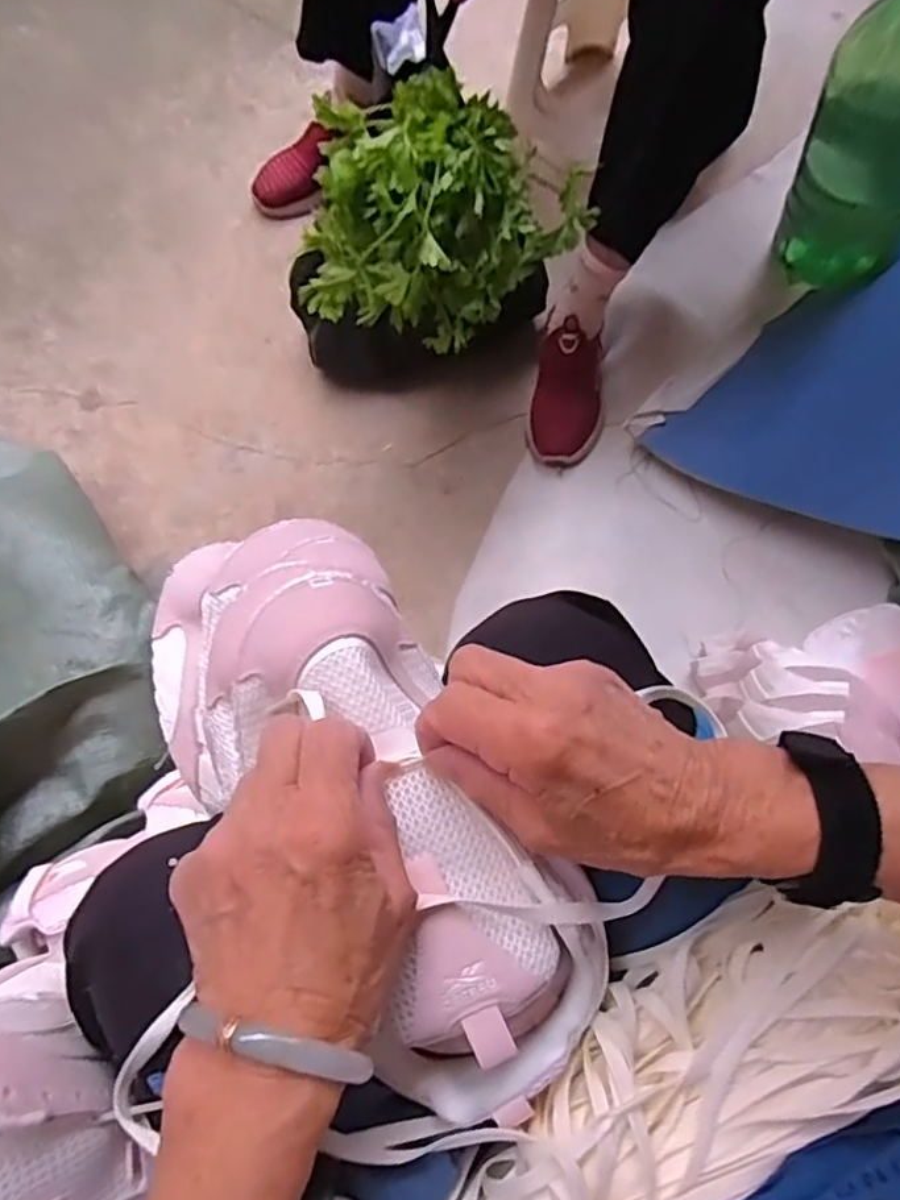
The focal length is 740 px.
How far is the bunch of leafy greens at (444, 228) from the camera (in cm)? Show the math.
Opposite edges: (310, 222), (593, 222)
Physical span ~ 25.8 cm
Apparent span = 593 - 310 = 283 px
Depth = focal length * physical span / apparent span = 740 * 25.8 / 283 = 67.5 cm
